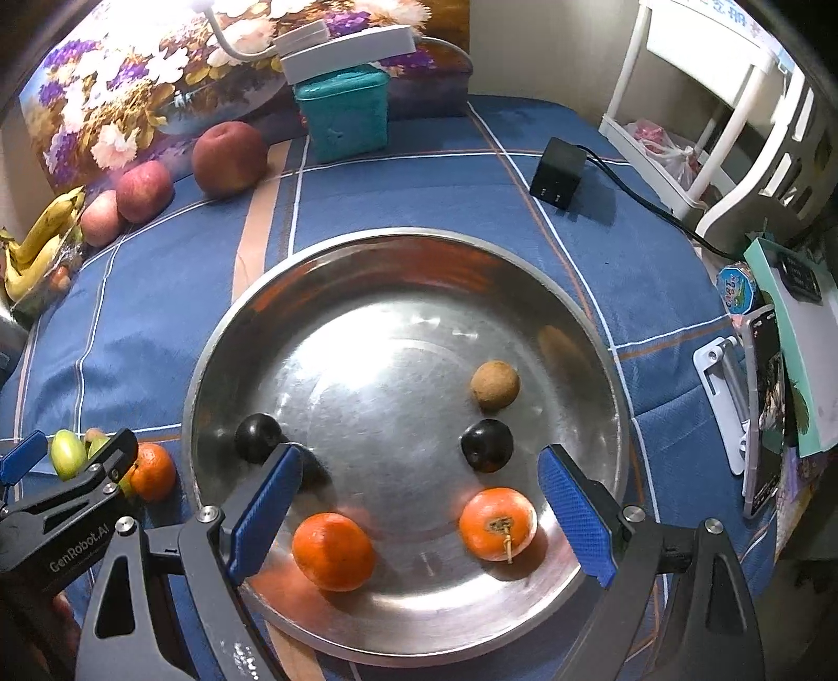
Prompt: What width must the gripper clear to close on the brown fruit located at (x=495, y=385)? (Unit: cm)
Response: 2.6 centimetres.

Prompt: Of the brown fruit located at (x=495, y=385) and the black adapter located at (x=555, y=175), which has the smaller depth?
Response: The brown fruit.

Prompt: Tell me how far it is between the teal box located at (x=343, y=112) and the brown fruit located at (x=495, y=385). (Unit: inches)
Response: 9.9 inches.

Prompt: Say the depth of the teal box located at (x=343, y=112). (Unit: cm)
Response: 20.9 centimetres.

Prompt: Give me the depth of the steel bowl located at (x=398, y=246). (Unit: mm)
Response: 179 millimetres.

